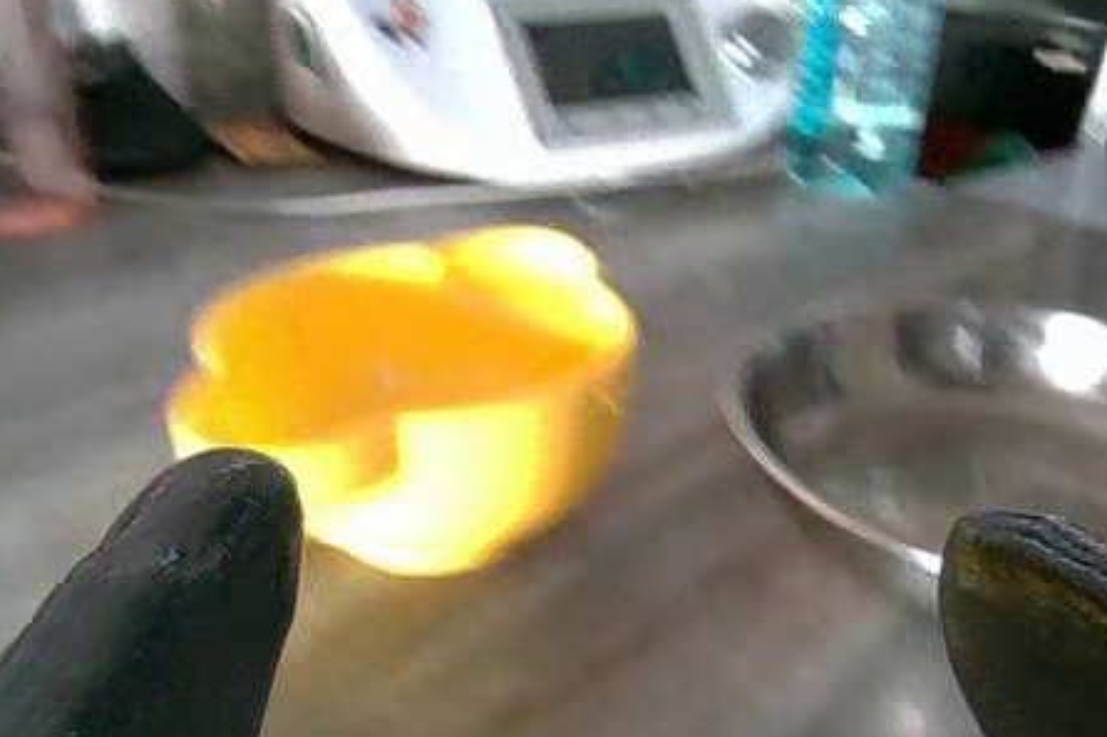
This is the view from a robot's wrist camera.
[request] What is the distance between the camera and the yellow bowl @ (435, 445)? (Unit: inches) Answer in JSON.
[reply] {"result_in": 8.2}
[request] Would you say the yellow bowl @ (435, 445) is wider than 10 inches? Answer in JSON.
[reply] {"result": false}
